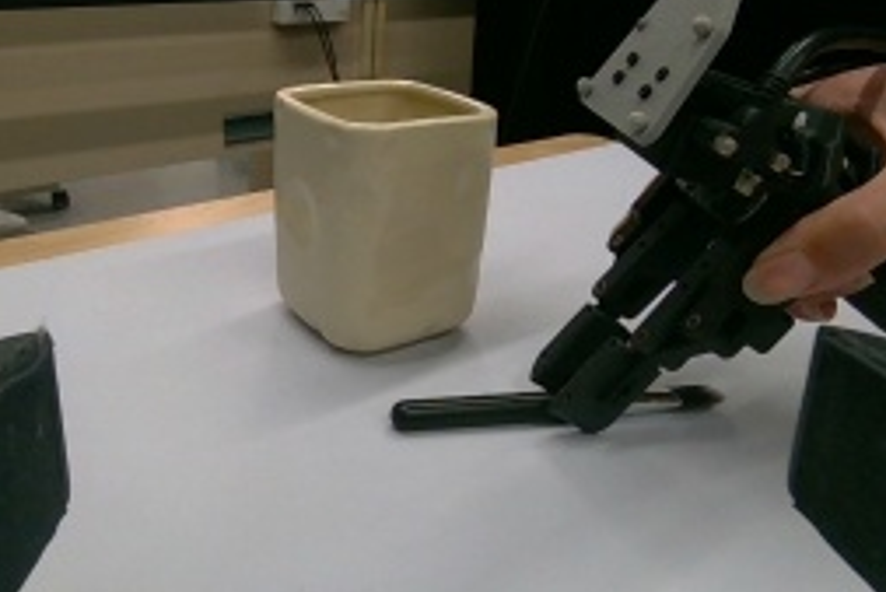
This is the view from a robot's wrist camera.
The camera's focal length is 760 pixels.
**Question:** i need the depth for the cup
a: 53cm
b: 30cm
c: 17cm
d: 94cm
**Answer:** b

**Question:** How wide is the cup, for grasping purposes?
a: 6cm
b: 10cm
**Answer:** b

